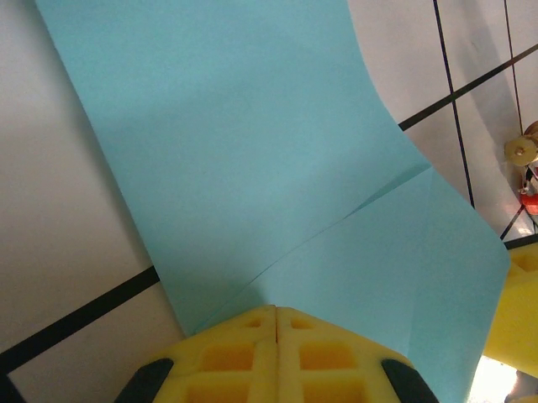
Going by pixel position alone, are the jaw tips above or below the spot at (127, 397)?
The jaw tips appear above the spot at (127, 397) in the image.
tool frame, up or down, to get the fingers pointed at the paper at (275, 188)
Shift up.
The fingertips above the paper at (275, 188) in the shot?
No.
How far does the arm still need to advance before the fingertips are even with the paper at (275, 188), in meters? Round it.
0.02 meters ahead.
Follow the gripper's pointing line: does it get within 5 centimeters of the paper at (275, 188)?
Yes.
